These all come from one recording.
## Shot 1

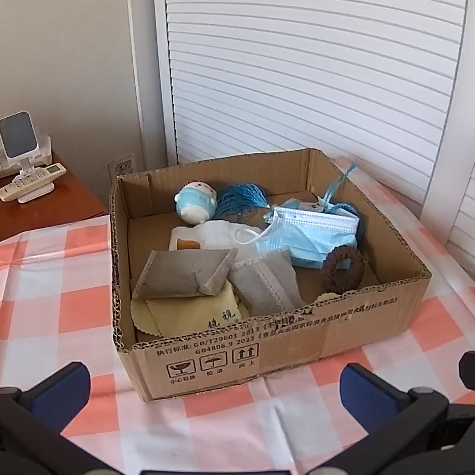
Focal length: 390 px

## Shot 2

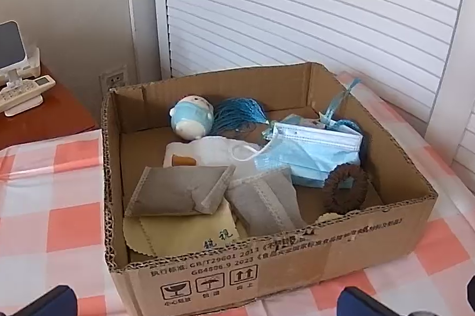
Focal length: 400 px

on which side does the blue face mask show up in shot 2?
Right
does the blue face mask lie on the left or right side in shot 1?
Right
